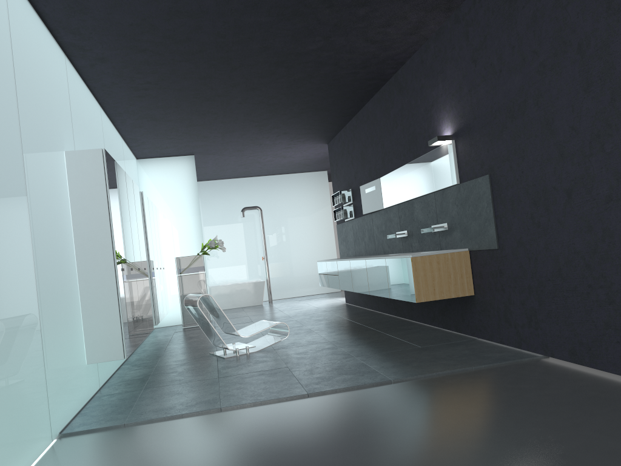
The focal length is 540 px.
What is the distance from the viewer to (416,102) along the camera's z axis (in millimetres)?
7455

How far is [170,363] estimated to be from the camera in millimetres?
7111

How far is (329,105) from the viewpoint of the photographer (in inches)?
370

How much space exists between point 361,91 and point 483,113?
339 centimetres

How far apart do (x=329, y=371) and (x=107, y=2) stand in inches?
165

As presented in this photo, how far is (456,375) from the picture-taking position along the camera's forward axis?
4.89 metres

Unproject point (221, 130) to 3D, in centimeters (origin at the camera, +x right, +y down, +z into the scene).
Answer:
(-171, -219, 1033)

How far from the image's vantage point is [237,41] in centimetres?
627

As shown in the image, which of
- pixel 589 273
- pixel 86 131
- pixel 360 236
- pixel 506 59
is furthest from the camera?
pixel 360 236

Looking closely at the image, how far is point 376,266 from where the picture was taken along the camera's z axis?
755 cm

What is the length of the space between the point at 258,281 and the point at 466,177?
31.1 feet

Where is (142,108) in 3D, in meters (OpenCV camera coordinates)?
(-2.62, -2.12, 8.38)

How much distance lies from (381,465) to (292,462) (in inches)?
21.8

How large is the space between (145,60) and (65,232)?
2498 millimetres

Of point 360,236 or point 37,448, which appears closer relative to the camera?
point 37,448

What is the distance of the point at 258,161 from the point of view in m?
13.9

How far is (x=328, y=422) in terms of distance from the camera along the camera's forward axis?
155 inches

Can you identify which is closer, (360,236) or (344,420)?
(344,420)

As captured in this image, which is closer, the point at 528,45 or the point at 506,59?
the point at 528,45

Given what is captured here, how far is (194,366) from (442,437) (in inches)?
160

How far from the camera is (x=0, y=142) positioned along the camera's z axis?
3.78 m

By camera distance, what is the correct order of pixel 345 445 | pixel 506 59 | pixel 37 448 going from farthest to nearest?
pixel 506 59 → pixel 37 448 → pixel 345 445

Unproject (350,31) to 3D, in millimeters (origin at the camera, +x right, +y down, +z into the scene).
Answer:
(470, -2518, 6363)
